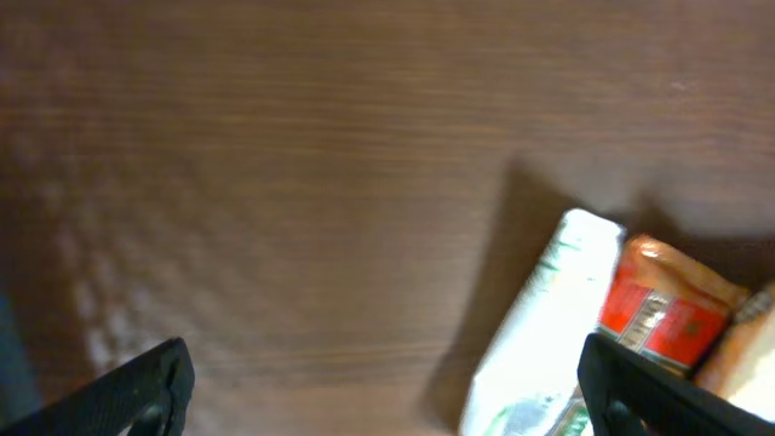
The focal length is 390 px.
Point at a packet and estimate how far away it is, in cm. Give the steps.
Location: (671, 302)
Edge pixels: (615, 277), (717, 335)
Size in the image = √((717 − 615)² + (335 − 277)²) = 117 px
Real size ≈ 8.3 cm
Depth = focal length × real size ÷ size in the image = 390 × 8.3 ÷ 117 = 27.7 cm
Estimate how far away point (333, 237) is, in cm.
27.5
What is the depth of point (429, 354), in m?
0.302
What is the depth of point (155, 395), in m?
0.084
